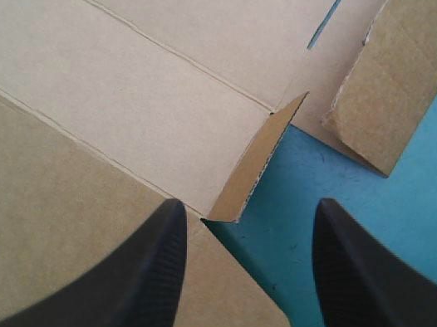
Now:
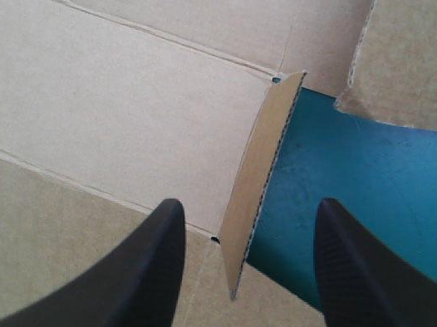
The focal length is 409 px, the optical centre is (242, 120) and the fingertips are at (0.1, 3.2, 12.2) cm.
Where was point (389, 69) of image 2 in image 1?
[356, 108]
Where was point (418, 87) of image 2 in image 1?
[371, 129]
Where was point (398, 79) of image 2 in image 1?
[360, 117]
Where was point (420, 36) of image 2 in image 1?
[377, 95]
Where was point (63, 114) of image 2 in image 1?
[108, 102]
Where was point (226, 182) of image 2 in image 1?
[221, 178]
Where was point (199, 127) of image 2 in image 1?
[210, 134]
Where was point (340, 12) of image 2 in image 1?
[325, 78]
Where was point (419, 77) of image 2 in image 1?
[372, 122]
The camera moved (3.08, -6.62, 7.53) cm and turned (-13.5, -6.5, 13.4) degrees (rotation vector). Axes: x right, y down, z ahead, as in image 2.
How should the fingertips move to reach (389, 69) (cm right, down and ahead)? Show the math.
In image 1: (356, 108)
Lens distortion: small
Without the rotation = (356, 108) rotated by (13.5, 6.5, -13.4) degrees = (396, -27)
Shift in y = -27 − 69 = -96 px
Pixels from centre = -27 − 120 = -147 px
Depth = (focal length × move down − pixels from centre × move ahead) ÷ shift = (409 × (-6.62) − (-147) × 7.53) ÷ (-96) = (-2707.58 − (-1106.91)) ÷ (-96) = -1600.67 ÷ (-96) = 16.7 cm
Right of the camera = (x − centre x) × depth ÷ focal length = (389 − 242) × 16.7 ÷ 409 = 6.0 cm
Down from the camera = (y − centre y) × depth ÷ focal length = (69 − 120) × 16.7 ÷ 409 = -2.1 cm
From the fingertips = (right, down, depth) − fingertips = (6.0, -2.1, 16.7) − (0.1, 3.2, 12.2) = (5.9, -5.3, 4.5) cm
Between the fingers? no
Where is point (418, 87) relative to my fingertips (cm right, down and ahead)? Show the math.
In image 1: (371, 129)
Lens distortion: small
Without the rotation = (371, 129) rotated by (13.5, 6.5, -13.4) degrees = (416, -8)
Shift in y = -8 − 87 = -95 px
Pixels from centre = -8 − 120 = -128 px
Depth = (focal length × move down − pixels from centre × move ahead) ÷ shift = (409 × (-6.62) − (-128) × 7.53) ÷ (-95) = (-2707.58 − (-963.84)) ÷ (-95) = -1743.74 ÷ (-95) = 18.4 cm
Right of the camera = (x − centre x) × depth ÷ focal length = (418 − 242) × 18.4 ÷ 409 = 7.9 cm
Down from the camera = (y − centre y) × depth ÷ focal length = (87 − 120) × 18.4 ÷ 409 = -1.5 cm
From the fingertips = (right, down, depth) − fingertips = (7.9, -1.5, 18.4) − (0.1, 3.2, 12.2) = (7.8, -4.7, 6.2) cm
Between the fingers? no
